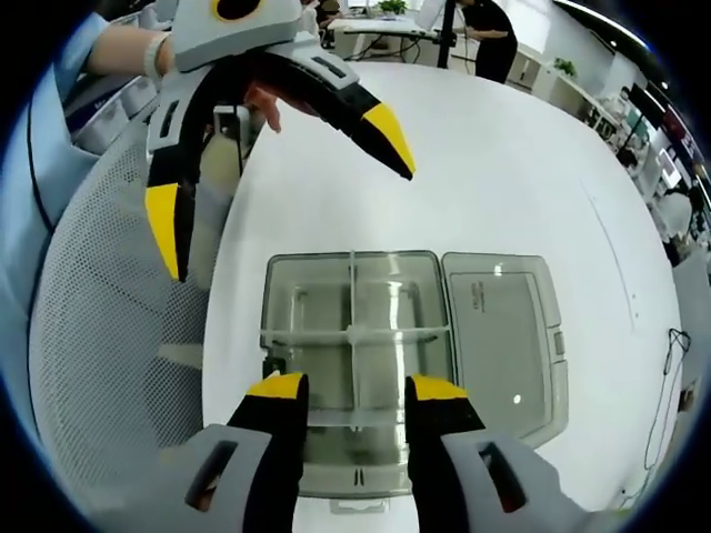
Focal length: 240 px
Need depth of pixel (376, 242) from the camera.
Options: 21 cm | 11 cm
21 cm
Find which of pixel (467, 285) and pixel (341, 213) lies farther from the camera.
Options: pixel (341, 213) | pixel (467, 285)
pixel (341, 213)
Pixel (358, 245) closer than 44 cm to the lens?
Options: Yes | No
Yes
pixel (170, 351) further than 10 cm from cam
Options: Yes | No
Yes
